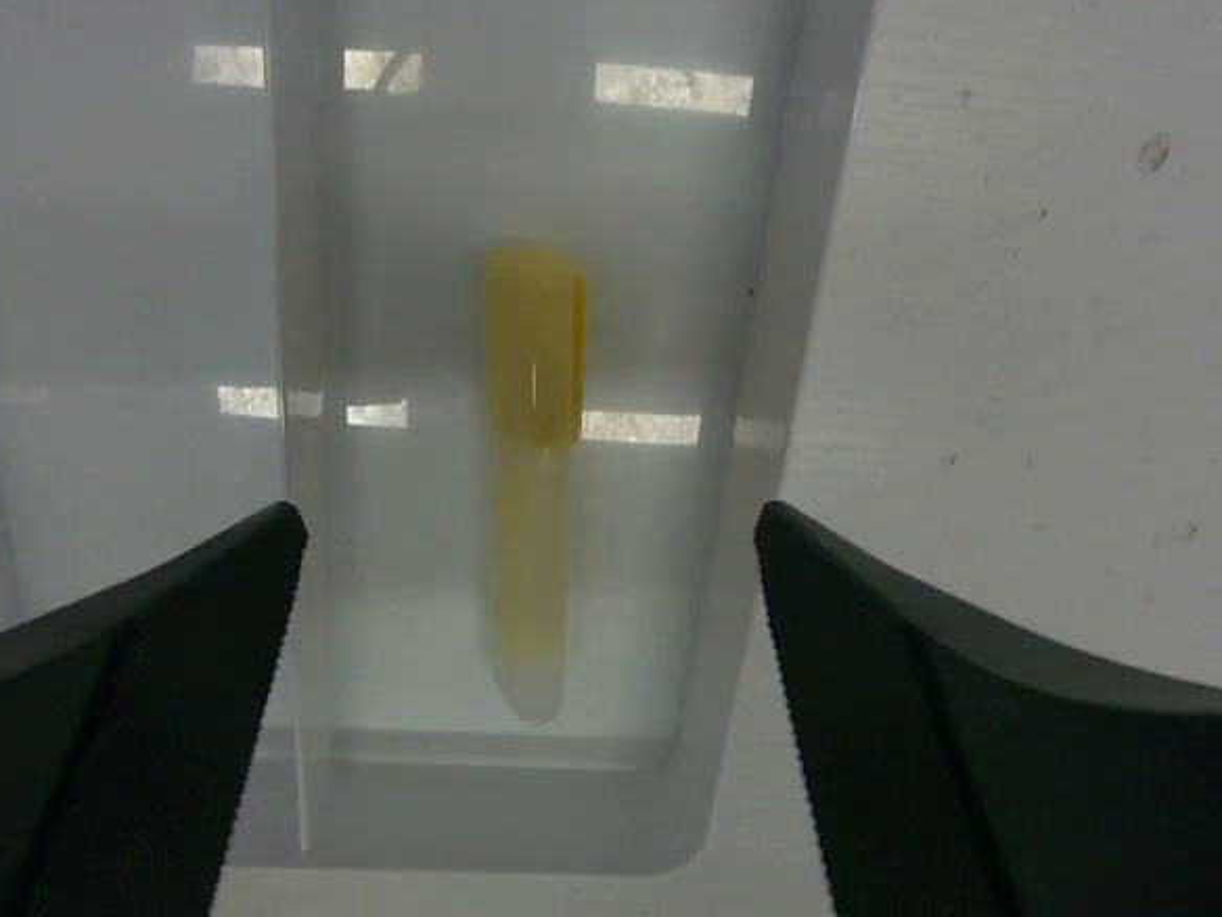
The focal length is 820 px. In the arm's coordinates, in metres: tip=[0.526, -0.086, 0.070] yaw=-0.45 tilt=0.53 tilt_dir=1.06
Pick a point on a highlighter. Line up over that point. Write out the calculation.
Highlighter: at (534, 394)
Spot straight below the gripper: (521, 468)
Gap right in the image: about 0.003 m
Gap up in the image: about 0.019 m
Image right, in the arm's axes = (cos(yaw), sin(yaw)) = (cos(-0.45), sin(-0.45)) = (0.900, -0.435)
Image up, in the arm's axes = (-sin(yaw), cos(yaw)) = (0.435, 0.900)
Move = gap right * image right + gap up * image up = 0.003 * (0.900, -0.435) + 0.019 * (0.435, 0.900) = (0.011, 0.016) m
Goal = tip + move = (0.526, -0.086) + (0.011, 0.016) = (0.537, -0.070) m
Distance to move = sqrt(0.011^2 + 0.016^2) = 0.019 m
Lined up to begin with (within 0.02 m)? 0.019 < 0.02, so yes
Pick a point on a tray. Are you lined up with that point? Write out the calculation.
Tray: at (794, 227)
Spot straight below the gripper: (521, 468)
Gap right in the image: about 0.061 m
Gap up in the image: about 0.055 m
Image right, in the arm's axes = (cos(yaw), sin(yaw)) = (cos(-0.45), sin(-0.45)) = (0.900, -0.435)
Image up, in the arm's axes = (-sin(yaw), cos(yaw)) = (0.435, 0.900)
Move = gap right * image right + gap up * image up = 0.061 * (0.900, -0.435) + 0.055 * (0.435, 0.900) = (0.079, 0.023) m
Goal = tip + move = (0.526, -0.086) + (0.079, 0.023) = (0.605, -0.063) m
Distance to move = sqrt(0.079^2 + 0.023^2) = 0.082 m
Lined up (within 0.02 m)? 0.082 >= 0.02, so no
